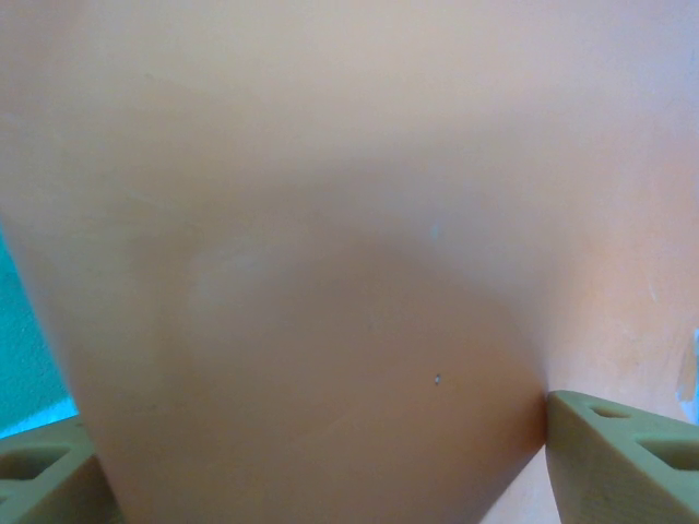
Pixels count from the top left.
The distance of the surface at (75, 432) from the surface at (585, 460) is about 9 cm.
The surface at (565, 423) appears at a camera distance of 8 cm.
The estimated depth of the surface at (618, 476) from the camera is 7 cm.
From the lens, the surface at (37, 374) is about 9 cm away.
